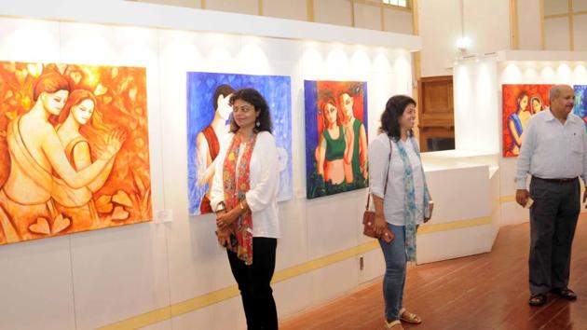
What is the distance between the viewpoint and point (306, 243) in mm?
6250

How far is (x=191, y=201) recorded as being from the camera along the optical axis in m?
5.08

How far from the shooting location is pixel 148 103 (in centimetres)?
477

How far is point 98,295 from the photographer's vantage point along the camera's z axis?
447 centimetres

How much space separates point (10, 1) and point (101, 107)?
2.88 feet

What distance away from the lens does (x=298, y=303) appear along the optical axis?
6.16 meters

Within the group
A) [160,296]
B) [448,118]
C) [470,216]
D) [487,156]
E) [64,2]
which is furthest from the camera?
[448,118]

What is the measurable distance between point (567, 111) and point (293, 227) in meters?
2.67

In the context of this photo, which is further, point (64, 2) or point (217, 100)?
point (217, 100)

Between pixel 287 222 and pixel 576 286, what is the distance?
301 centimetres

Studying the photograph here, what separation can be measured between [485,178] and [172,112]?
4.88 meters

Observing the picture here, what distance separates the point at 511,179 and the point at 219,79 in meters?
6.84

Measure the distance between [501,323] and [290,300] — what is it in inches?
74.5

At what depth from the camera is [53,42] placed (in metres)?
4.15

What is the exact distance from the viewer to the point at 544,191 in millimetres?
5746

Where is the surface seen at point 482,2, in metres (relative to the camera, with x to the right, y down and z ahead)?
(4.11, -3.54, 14.08)

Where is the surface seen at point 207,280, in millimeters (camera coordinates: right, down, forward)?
(-701, 935, 5254)

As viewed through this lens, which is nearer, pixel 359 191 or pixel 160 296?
pixel 160 296

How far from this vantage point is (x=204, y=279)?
17.2 ft

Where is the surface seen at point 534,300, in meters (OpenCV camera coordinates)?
(2.19, 1.23, 5.89)

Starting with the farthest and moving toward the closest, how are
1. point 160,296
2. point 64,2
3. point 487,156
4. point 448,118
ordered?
point 448,118 > point 487,156 > point 160,296 > point 64,2

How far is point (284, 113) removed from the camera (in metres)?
5.92

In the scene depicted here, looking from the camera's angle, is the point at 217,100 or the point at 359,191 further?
the point at 359,191
